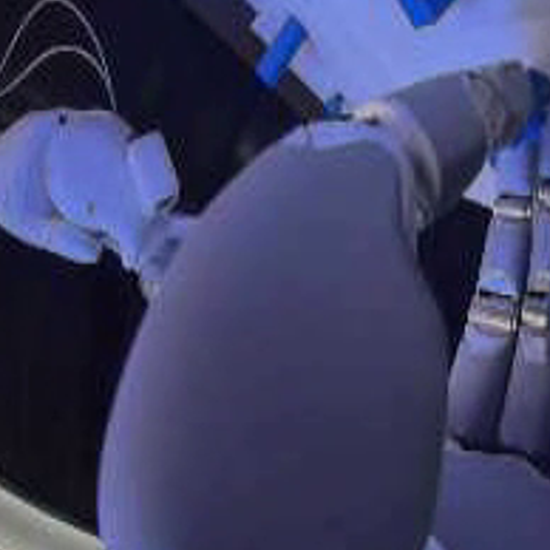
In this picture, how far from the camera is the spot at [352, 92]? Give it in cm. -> Roughly 26.7 centimetres.
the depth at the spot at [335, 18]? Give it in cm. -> Roughly 19.3 centimetres.
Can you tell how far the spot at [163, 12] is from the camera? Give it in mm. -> Roughly 593 millimetres.
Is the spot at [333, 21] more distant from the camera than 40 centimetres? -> No.
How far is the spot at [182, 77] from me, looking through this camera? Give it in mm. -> Roughly 632 millimetres.
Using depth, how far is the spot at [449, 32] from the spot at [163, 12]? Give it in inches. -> Roughly 23.8 inches.
